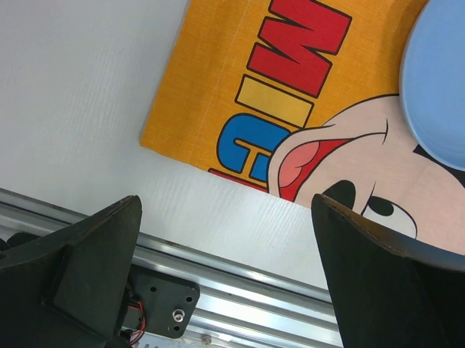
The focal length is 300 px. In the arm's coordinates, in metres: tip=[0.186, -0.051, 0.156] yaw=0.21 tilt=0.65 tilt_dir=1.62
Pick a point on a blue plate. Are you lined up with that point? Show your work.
Blue plate: at (433, 64)
Spot straight below the gripper: (209, 150)
Offset right in the image: about 0.210 m
Offset up in the image: about 0.080 m
Image right, in the arm's axes = (cos(yaw), sin(yaw)) = (cos(0.21), sin(0.21)) = (0.978, 0.208)
Image up, in the arm's axes = (-sin(yaw), cos(yaw)) = (-0.208, 0.978)
Move = offset right * image right + offset up * image up = 0.210 * (0.978, 0.208) + 0.080 * (-0.208, 0.978) = (0.189, 0.122) m
New position = tip + move = (0.186, -0.051) + (0.189, 0.122) = (0.375, 0.071) m
Distance to move = sqrt(0.189^2 + 0.122^2) = 0.225 m
Lined up (within 0.02 m)? 0.225 >= 0.02, so no
